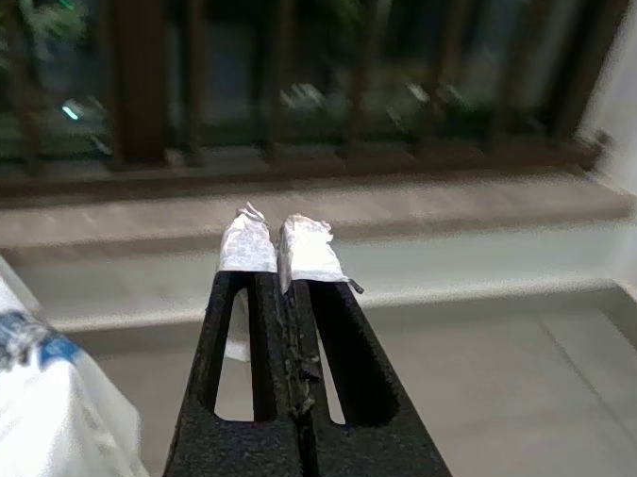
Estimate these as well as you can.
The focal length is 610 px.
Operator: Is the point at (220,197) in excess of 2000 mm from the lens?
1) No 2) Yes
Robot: 1)
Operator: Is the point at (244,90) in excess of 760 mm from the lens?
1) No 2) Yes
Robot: 2)
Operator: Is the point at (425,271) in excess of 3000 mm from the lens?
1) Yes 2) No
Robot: 2)
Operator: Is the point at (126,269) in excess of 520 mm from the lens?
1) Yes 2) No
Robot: 1)
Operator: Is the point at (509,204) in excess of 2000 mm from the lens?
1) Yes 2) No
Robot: 2)
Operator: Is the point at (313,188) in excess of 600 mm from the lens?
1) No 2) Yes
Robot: 2)
